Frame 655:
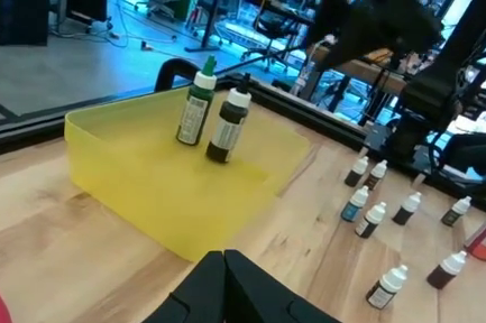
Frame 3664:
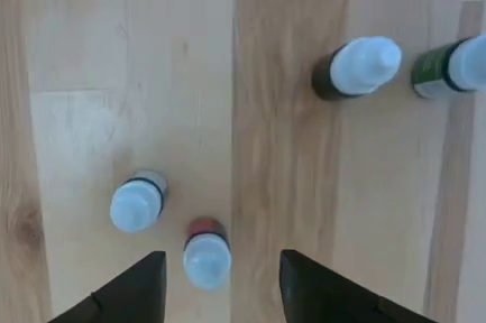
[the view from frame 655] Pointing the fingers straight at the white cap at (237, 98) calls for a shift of 4 centimetres right and 3 centimetres up.
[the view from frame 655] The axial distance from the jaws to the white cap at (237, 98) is 37 centimetres.
